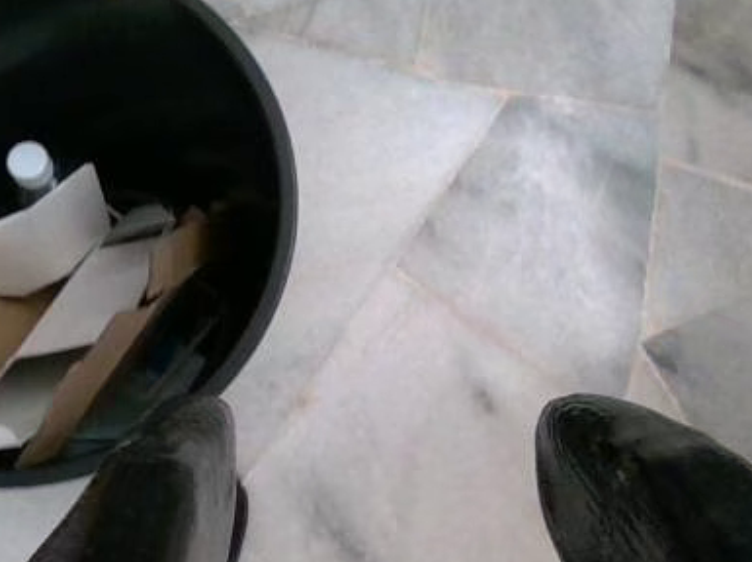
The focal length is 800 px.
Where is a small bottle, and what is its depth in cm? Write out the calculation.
Location: (32, 164)
Endpoints: (18, 143), (43, 192)
Apparent span = √((43 - 18)² + (192 - 143)²) = 55 px
Actual span ≈ 3.6 cm
Depth = focal length × actual span / apparent span = 800 × 3.6 / 55 = 52.4 cm
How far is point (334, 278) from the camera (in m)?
0.694
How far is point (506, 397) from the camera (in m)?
0.688
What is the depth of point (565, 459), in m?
0.090
